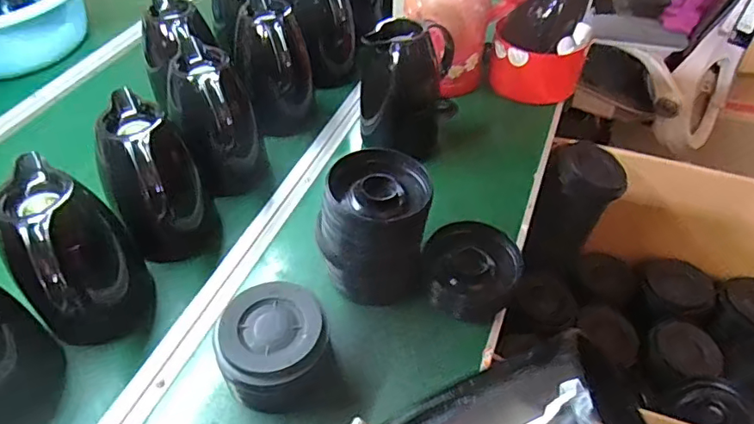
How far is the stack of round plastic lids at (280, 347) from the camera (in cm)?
58.6
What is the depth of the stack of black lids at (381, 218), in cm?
65.1
